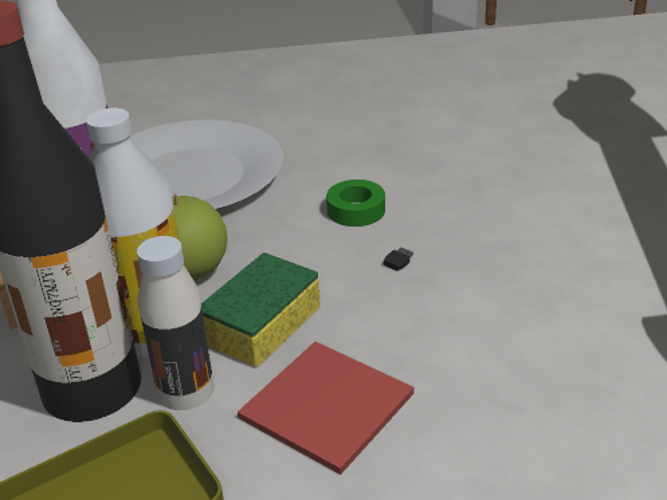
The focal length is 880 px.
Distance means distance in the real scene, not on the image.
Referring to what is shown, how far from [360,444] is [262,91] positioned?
1.999ft

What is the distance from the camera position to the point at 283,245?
32.55 inches

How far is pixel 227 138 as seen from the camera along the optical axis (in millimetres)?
986

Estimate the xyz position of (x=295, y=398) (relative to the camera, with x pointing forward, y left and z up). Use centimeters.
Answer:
(65.2, 2.8, -11.0)

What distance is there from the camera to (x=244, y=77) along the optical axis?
3.770ft

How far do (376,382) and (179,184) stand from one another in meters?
0.365

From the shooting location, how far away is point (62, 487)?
599 millimetres

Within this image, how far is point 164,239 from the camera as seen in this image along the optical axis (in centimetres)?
60.7

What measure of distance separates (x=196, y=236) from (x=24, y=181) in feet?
0.716

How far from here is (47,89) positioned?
693 mm

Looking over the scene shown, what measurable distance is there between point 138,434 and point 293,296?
0.525 feet

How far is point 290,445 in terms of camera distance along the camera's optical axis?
2.040 feet

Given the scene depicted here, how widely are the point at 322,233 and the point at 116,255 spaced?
0.244m

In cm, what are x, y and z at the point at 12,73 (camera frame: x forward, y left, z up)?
(51.9, 19.1, 10.5)

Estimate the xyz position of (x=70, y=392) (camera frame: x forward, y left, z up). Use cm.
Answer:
(63.5, 18.9, -10.2)

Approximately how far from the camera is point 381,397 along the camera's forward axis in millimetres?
649

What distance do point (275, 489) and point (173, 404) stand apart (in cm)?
11.1

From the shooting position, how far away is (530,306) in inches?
29.06
